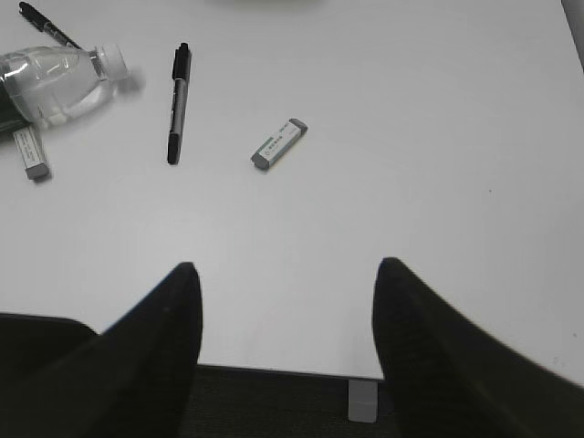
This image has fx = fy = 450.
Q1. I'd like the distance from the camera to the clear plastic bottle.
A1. Looks like 378 millimetres.

